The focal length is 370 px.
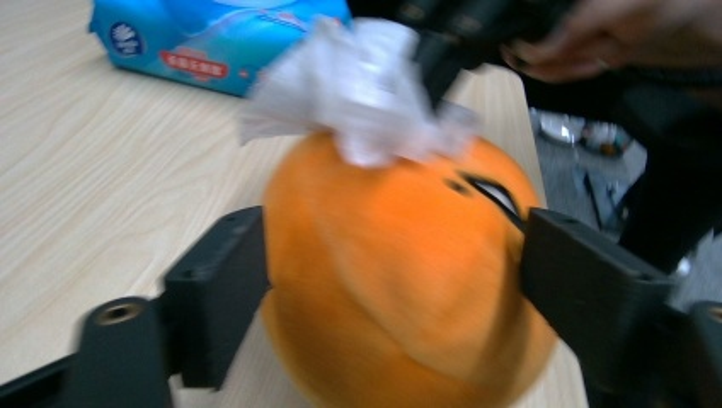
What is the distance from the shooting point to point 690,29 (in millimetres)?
175

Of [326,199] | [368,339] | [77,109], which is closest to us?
[368,339]

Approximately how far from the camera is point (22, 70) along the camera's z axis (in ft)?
1.046

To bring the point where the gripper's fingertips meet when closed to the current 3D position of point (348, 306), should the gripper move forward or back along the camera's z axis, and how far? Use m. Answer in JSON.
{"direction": "back", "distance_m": 0.022}

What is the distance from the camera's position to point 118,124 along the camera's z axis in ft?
0.914

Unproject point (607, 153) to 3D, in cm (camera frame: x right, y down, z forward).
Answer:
(99.6, -20.5, 148.5)

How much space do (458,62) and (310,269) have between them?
89 mm

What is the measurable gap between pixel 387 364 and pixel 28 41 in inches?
18.35

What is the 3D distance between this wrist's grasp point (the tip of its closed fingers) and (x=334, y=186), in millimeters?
23

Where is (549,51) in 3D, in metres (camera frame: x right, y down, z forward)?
(0.073, -0.059, 0.142)

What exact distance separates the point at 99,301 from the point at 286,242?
0.454 feet

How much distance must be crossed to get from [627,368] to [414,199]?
0.184 ft

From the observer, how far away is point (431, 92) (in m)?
0.130

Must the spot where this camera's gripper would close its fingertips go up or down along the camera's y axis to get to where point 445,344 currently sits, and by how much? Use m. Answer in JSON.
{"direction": "down", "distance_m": 0.025}

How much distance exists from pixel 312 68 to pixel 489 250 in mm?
75

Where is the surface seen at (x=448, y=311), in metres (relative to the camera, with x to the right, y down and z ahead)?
(0.022, 0.027, 0.093)

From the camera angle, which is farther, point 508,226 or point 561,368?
point 561,368

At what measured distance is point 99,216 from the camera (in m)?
0.217

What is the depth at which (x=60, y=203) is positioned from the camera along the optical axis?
8.69 inches

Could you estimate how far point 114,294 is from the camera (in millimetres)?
184

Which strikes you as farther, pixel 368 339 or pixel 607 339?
pixel 368 339

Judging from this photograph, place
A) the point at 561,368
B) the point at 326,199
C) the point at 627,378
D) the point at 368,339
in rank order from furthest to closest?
the point at 561,368, the point at 326,199, the point at 368,339, the point at 627,378

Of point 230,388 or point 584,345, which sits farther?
point 230,388

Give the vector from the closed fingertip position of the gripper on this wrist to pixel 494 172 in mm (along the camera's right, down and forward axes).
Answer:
(37, -18, 15)

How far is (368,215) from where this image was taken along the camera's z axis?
96 millimetres

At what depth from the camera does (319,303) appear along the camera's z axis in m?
0.094

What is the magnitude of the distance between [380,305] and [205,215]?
0.561 ft
